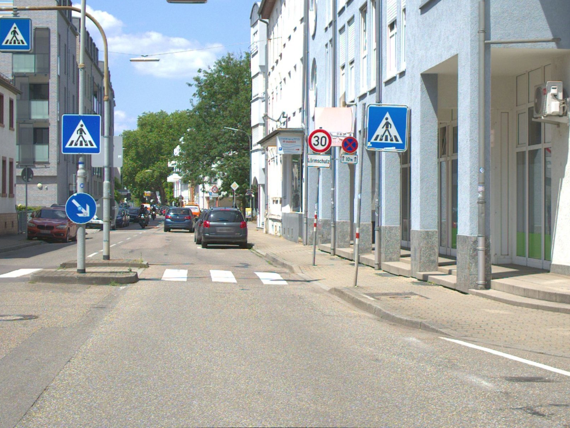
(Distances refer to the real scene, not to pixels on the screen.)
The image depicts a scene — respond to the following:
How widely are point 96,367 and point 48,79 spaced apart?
69.2 m

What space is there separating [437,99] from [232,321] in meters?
8.71

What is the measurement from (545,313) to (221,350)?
5.55m

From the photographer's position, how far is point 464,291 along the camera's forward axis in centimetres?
2051

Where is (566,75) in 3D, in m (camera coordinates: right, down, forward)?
(4.76, -2.32, 20.66)

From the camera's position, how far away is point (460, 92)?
23.7 m

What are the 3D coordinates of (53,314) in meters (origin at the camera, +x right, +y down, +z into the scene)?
(-3.22, 1.38, 16.92)

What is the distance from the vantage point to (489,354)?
43.4 feet

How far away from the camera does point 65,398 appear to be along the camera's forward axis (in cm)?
973

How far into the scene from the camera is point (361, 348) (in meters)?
13.6

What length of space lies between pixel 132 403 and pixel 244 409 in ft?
3.04

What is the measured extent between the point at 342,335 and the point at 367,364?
2.96 metres

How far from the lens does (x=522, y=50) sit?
19.5 metres

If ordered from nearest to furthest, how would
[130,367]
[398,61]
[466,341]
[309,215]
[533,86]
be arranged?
1. [130,367]
2. [466,341]
3. [533,86]
4. [398,61]
5. [309,215]

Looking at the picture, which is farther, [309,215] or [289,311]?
[309,215]

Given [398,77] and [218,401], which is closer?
[218,401]

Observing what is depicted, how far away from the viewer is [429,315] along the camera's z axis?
1669cm

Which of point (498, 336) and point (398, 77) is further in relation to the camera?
point (398, 77)

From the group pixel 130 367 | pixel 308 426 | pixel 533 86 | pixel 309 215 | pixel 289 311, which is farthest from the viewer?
pixel 309 215

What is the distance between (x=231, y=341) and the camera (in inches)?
548

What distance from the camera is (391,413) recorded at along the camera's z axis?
360 inches

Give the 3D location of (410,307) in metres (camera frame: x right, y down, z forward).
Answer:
(1.82, 1.35, 17.69)

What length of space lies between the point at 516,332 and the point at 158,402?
6.57 metres
